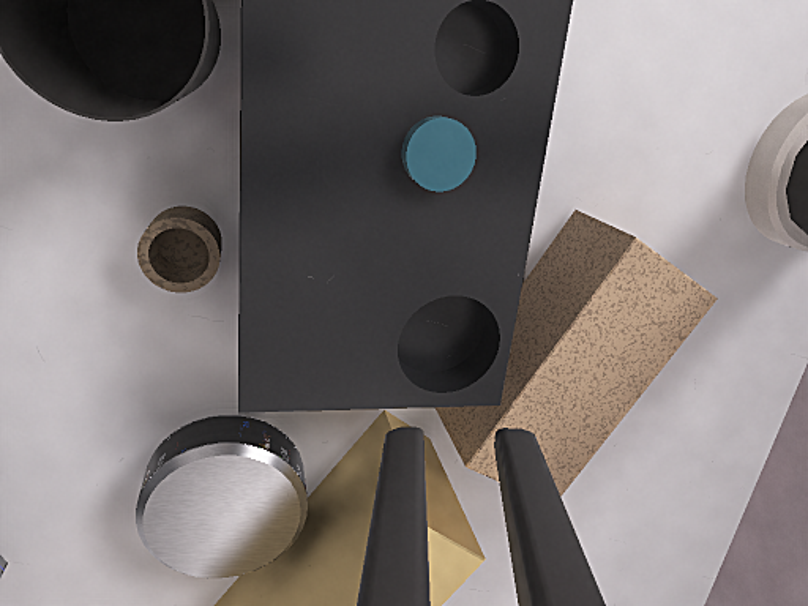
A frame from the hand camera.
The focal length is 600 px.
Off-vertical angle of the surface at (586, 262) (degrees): 0
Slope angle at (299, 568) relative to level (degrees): 90
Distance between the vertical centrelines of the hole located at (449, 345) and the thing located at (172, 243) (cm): 11.6
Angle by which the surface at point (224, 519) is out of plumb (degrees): 90
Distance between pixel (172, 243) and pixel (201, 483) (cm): 11.8
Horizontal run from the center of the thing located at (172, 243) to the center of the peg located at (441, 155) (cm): 11.3
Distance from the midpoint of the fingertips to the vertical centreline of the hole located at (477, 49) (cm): 8.2
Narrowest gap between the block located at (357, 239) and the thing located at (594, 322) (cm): 1.4
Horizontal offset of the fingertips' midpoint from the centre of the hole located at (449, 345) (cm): 6.5
